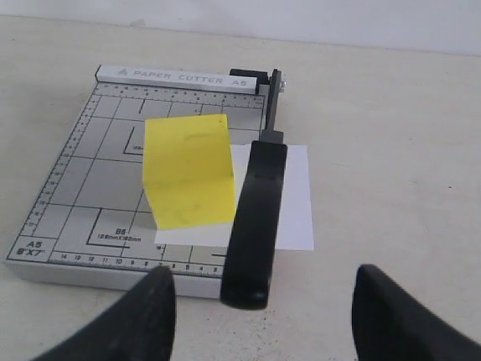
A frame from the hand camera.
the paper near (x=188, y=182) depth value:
28 cm
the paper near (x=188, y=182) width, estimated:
6 cm
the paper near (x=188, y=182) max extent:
8 cm
